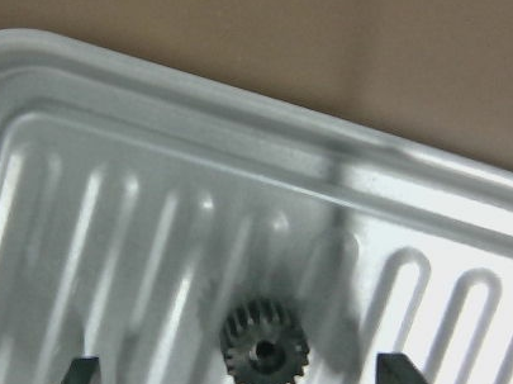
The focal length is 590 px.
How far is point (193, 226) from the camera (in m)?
0.15
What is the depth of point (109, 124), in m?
0.15
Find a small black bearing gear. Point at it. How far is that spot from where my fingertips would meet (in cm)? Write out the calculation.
Where the fingertips would meet: pixel (235, 380), depth: about 16.0 cm
Small black bearing gear: pixel (264, 346), depth: about 14.8 cm
Ahead = object depth - fingertip depth = 14.8 - 16.0 = -1.2 cm
Right of the fingertips: about 0.6 cm
Down from the fingertips: about -1.3 cm
Total distance = sqrt(ahead^2 + right^2 + down^2) = sqrt((-1.2)^2 + 0.6^2 + (-1.3)^2) = 1.9 cm
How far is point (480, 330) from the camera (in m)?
0.16
